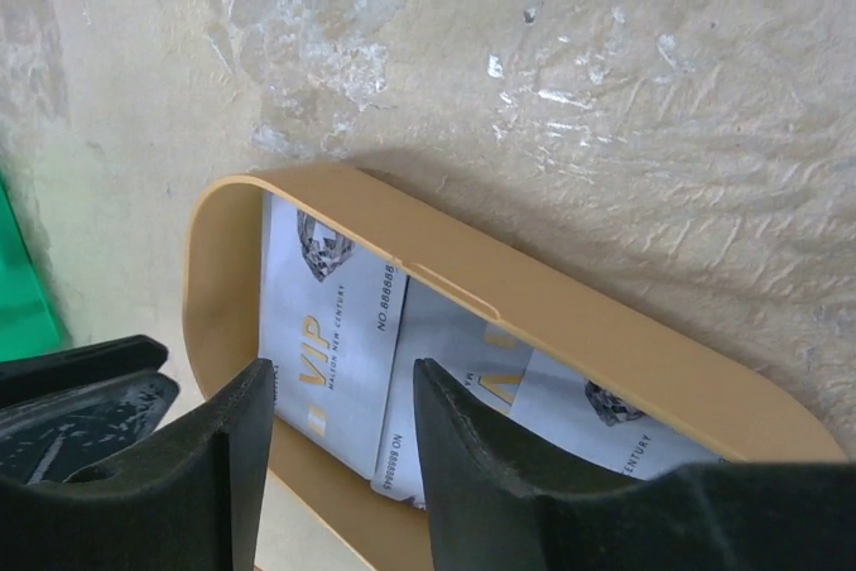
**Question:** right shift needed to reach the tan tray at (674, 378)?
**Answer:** Yes

